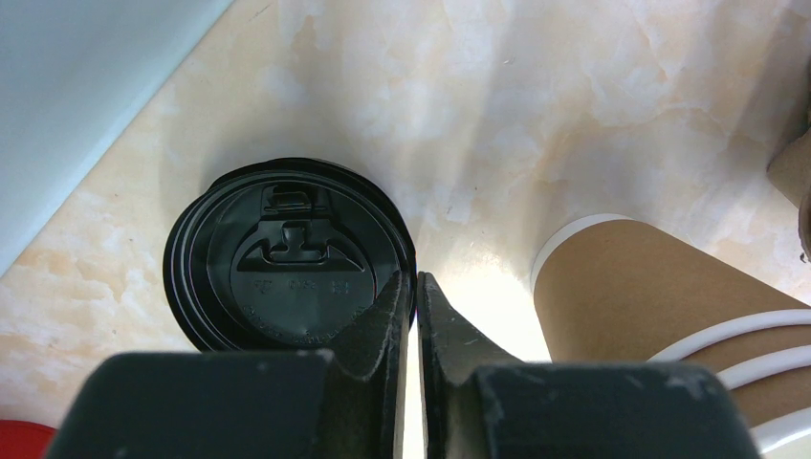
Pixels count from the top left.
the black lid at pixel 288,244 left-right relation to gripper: left
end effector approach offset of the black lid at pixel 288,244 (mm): 18
